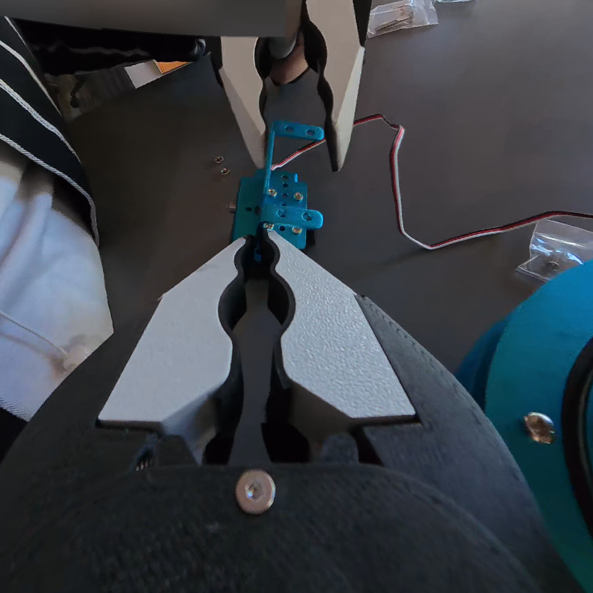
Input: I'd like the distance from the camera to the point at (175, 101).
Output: 0.281 m.
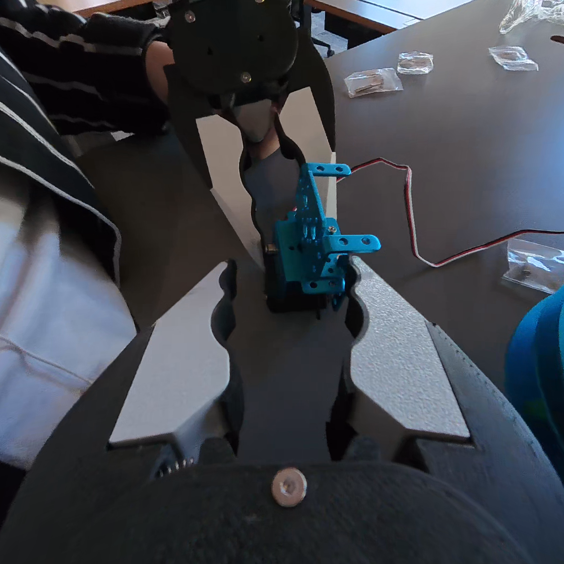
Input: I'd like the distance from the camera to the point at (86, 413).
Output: 0.068 m.
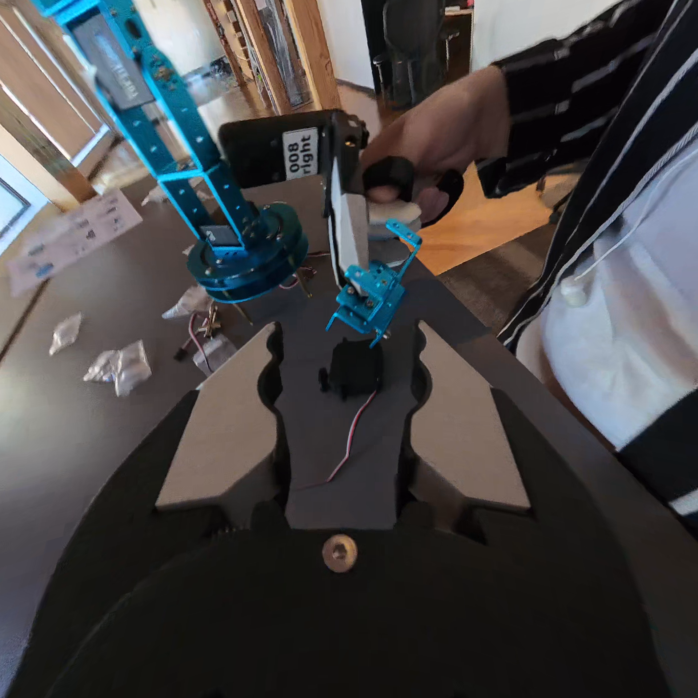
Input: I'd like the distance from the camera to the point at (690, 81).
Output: 0.140 m.
